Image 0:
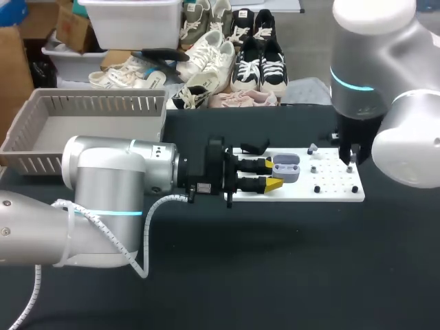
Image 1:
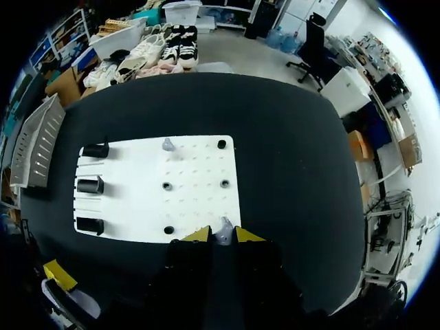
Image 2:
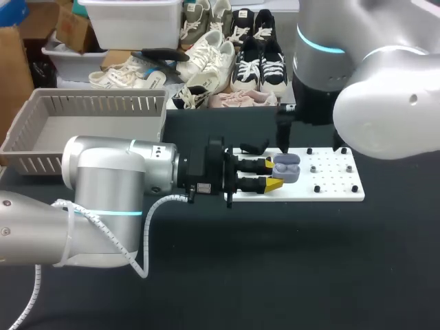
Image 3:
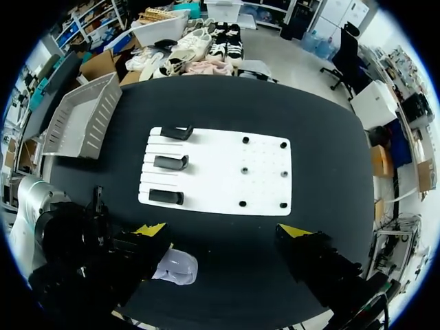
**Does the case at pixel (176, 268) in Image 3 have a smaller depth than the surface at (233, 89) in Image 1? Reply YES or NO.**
YES

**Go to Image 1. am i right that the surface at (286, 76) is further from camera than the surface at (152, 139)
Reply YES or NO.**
YES

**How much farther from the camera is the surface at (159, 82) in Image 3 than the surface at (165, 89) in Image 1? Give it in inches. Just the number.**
2.7

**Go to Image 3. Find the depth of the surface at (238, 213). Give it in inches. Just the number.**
9.9

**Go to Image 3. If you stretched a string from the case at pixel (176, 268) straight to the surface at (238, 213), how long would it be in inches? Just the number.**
6.6

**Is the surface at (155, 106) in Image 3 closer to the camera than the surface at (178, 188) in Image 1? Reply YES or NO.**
NO

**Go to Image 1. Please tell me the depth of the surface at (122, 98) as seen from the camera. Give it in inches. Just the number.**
9.0

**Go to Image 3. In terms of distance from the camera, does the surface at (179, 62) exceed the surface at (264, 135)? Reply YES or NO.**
YES

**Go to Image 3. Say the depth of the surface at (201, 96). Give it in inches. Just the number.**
12.1

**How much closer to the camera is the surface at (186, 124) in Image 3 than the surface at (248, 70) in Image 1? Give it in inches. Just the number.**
44.2

